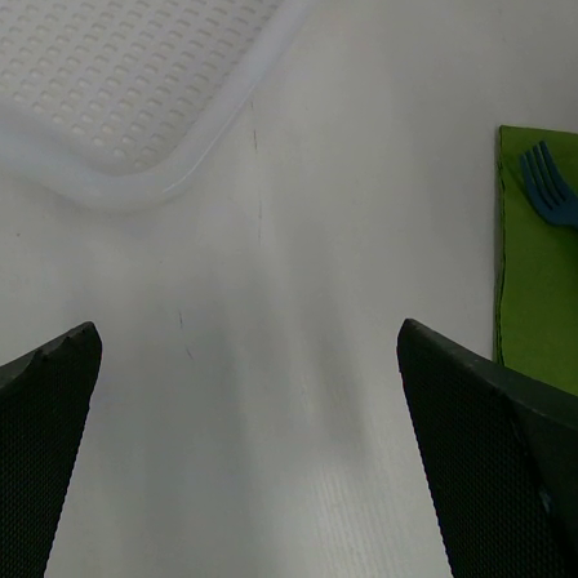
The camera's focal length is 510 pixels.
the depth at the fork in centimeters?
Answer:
Around 27.8 cm.
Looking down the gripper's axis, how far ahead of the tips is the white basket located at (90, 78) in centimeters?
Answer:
Around 21.1 cm.
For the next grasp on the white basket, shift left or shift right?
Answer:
Left.
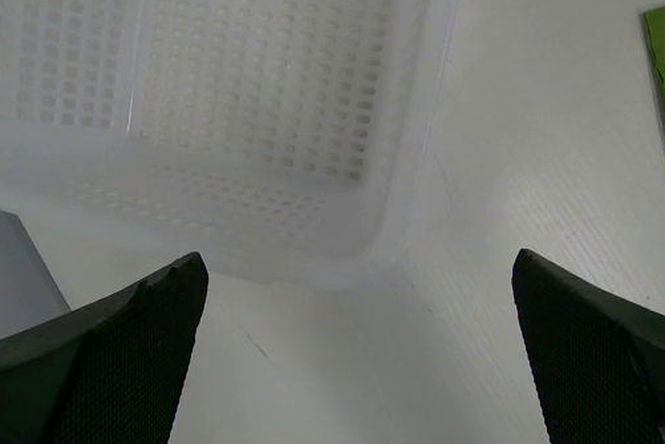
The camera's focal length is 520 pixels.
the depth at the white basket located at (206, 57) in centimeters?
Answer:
Around 36.4 cm.
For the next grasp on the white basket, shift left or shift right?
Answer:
Left.
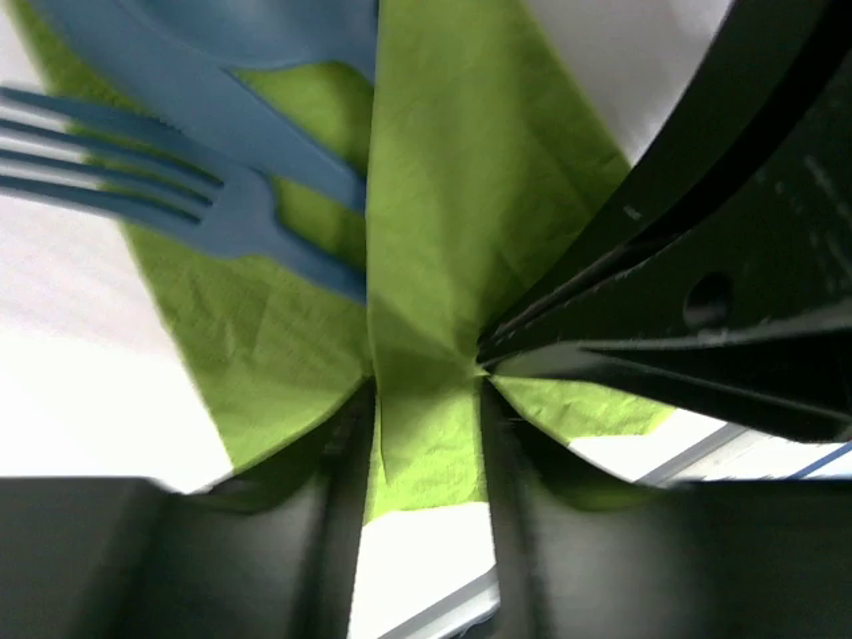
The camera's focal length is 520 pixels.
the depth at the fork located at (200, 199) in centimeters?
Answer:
Around 9.6 cm.
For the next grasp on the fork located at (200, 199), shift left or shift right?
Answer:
Left.
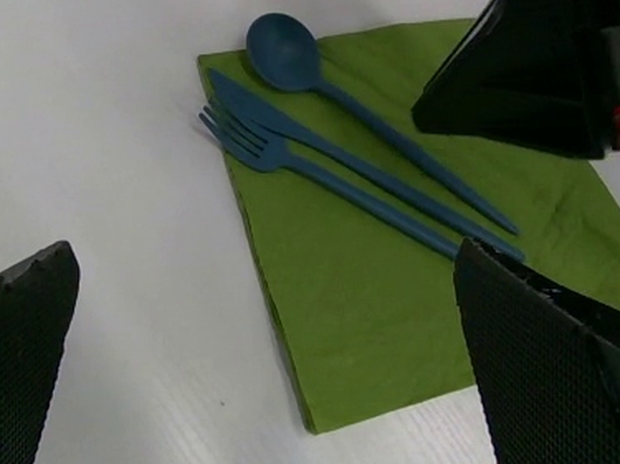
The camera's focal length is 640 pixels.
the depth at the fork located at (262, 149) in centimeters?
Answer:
Around 31.9 cm.
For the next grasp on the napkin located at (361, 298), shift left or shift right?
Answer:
Right.
